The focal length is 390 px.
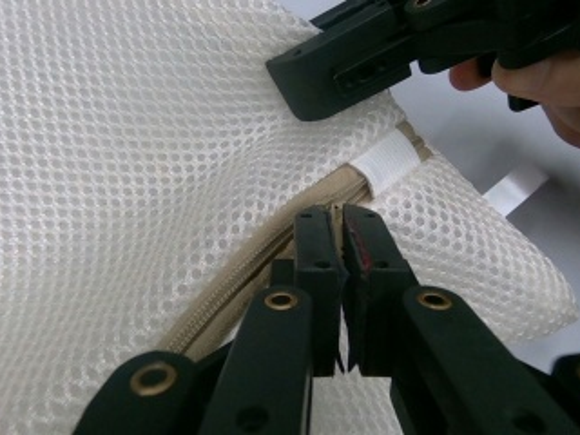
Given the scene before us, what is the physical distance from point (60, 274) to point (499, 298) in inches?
5.22

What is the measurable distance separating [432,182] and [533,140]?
0.457 feet

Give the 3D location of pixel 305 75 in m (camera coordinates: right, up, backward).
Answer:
(0.005, 0.043, -0.117)

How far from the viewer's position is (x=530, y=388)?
5.1 centimetres

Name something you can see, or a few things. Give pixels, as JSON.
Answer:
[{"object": "beige zipper", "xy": [274, 247]}]

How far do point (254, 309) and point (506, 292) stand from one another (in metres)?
0.08

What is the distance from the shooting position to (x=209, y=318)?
9.9cm

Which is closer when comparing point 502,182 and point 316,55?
point 316,55

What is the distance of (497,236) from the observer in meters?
0.13

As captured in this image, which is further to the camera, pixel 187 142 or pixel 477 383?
pixel 187 142

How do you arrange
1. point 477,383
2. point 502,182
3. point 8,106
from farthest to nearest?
point 502,182
point 8,106
point 477,383

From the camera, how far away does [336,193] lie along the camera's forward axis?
0.11 meters

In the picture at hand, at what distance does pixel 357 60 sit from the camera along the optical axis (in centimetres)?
11.5

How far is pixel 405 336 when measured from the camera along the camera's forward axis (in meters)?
0.07

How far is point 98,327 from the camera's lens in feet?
0.34

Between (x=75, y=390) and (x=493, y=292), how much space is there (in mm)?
112

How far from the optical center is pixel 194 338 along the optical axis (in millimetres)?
97

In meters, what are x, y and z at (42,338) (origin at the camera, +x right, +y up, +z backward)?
(-0.069, -0.034, -0.109)
